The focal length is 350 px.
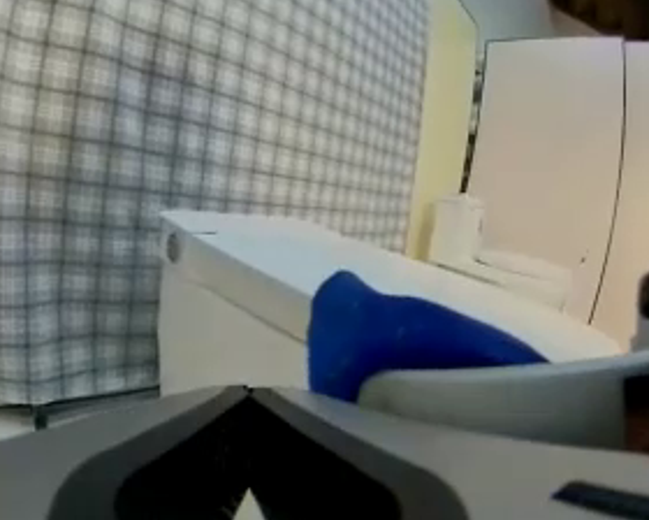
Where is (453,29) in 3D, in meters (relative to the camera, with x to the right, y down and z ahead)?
(0.698, -1.113, 1.555)

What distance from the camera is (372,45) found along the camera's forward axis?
3.562 ft

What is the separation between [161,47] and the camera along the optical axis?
0.568 meters

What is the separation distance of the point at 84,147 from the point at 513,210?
6.028 ft

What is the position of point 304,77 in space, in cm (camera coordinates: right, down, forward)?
(-3.6, -49.8, 89.0)

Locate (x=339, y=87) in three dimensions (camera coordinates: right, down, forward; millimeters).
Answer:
(64, -523, 1008)

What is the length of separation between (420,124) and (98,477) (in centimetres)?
159.2

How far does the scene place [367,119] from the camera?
3.774 feet

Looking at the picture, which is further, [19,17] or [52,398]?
[52,398]

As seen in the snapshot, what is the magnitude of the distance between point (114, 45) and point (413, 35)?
120.4 centimetres

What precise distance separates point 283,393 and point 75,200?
62.1cm

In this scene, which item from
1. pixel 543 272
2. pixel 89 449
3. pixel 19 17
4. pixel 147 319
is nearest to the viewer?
pixel 89 449

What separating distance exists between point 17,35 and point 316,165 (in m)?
0.812

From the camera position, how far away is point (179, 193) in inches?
27.29

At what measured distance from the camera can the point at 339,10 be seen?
0.930 metres

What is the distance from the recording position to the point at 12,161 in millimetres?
418

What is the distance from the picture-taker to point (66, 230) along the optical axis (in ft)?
1.715

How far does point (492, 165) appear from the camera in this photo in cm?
176.0

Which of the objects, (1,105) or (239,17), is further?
(239,17)

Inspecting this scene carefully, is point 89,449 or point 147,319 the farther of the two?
point 147,319

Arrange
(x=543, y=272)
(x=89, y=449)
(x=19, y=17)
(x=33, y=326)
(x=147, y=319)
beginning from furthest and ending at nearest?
1. (x=543, y=272)
2. (x=147, y=319)
3. (x=33, y=326)
4. (x=19, y=17)
5. (x=89, y=449)

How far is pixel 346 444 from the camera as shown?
83 mm

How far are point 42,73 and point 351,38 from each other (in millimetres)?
904
